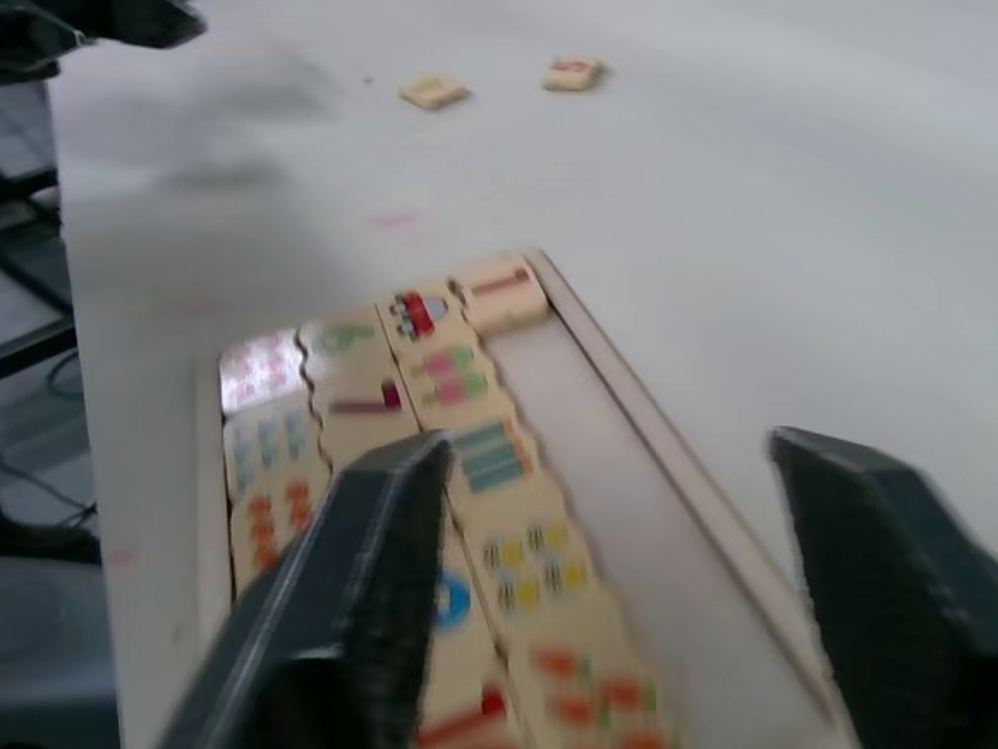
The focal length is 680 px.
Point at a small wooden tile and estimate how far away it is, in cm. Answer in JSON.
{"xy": [430, 93], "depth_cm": 37.7}
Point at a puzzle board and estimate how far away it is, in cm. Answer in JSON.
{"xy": [571, 505], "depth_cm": 17.2}
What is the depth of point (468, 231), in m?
0.279
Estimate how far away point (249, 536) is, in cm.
17.5
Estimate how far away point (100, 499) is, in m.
0.199
